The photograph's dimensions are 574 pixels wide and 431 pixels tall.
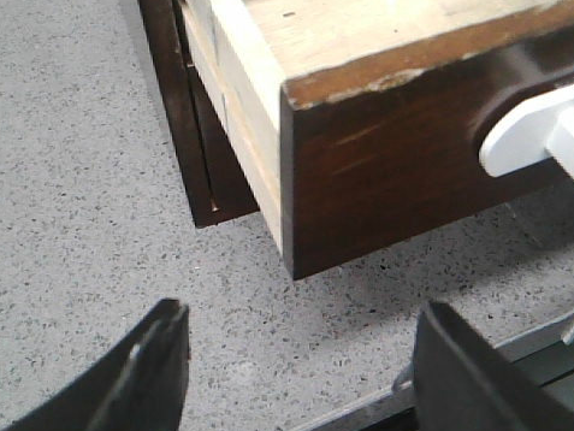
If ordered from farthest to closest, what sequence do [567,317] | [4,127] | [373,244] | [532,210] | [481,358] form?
1. [4,127]
2. [532,210]
3. [567,317]
4. [373,244]
5. [481,358]

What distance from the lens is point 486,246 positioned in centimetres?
32.4

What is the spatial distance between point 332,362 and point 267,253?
0.227ft

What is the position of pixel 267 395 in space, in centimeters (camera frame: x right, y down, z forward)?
(-0.9, 8.3, 28.3)

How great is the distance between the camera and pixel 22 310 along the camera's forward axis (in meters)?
0.311

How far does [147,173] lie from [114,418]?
29.7cm

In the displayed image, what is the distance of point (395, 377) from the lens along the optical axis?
0.938 ft

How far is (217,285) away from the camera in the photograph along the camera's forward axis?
316 mm

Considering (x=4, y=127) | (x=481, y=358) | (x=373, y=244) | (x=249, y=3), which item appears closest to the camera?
(x=481, y=358)

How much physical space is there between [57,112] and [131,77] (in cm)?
5.5

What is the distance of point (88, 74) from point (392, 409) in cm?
29.7

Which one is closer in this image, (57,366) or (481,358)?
(481,358)

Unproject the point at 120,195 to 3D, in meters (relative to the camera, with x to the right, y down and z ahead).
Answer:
(-0.097, -0.012, 0.352)

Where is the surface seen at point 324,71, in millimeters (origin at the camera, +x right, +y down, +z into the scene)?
(8, -31, 127)

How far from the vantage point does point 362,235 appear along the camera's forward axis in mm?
177

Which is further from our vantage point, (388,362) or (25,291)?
(25,291)

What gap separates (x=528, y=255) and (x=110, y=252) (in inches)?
8.92

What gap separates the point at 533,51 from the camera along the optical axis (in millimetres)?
139

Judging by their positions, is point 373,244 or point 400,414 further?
point 400,414

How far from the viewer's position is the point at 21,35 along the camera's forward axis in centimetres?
44.2

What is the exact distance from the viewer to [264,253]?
1.071 feet

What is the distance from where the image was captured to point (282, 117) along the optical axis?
0.131 meters

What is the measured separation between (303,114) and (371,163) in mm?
31
